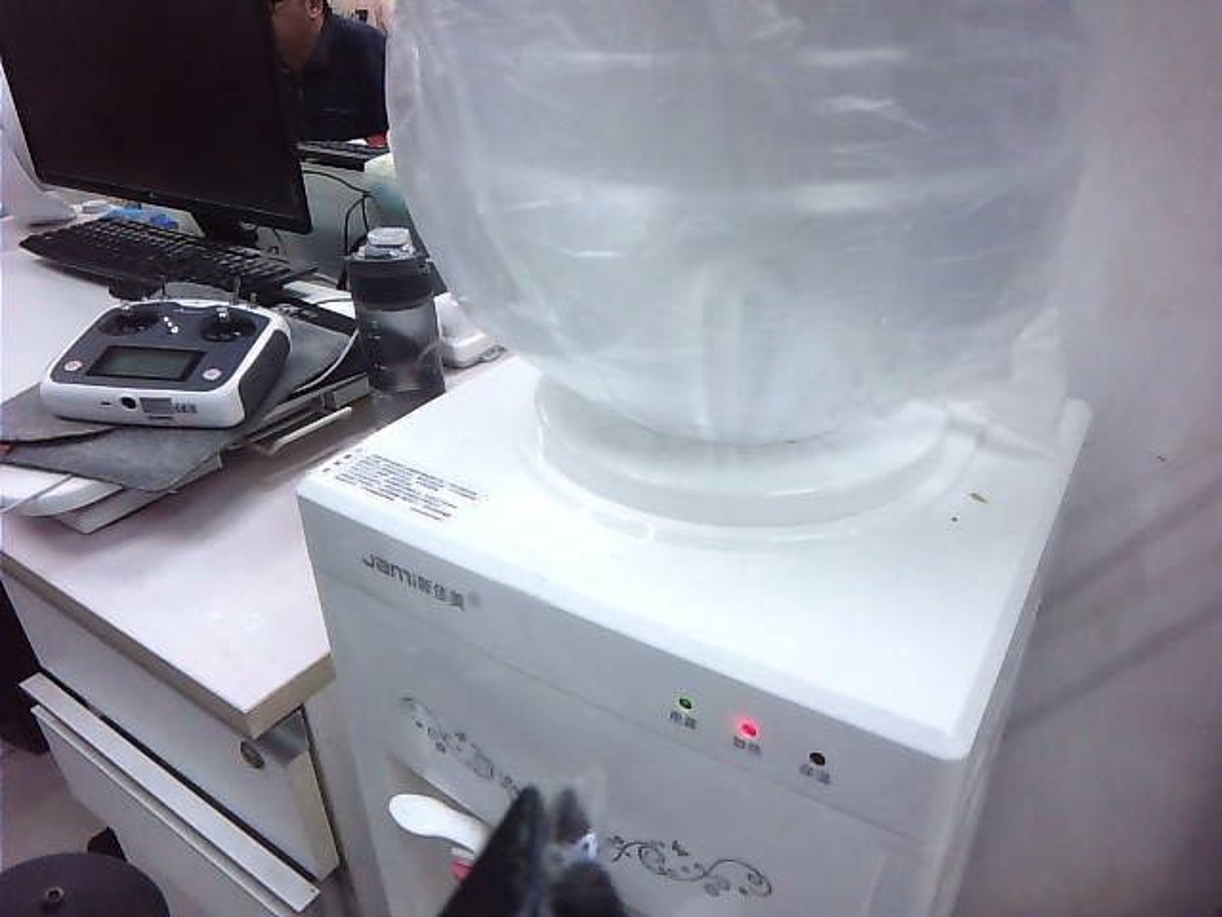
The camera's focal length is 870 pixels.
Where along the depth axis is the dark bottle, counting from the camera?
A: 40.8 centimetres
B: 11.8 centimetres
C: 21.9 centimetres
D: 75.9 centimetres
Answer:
D
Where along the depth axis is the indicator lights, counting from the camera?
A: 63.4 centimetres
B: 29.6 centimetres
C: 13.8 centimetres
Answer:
B
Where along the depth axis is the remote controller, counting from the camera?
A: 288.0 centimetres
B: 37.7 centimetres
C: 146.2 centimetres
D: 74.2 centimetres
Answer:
D
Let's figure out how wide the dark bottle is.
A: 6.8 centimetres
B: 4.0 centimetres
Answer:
A
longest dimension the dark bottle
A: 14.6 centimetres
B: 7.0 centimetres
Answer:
A
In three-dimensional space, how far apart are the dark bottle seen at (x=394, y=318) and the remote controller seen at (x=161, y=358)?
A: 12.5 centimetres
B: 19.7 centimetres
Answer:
B
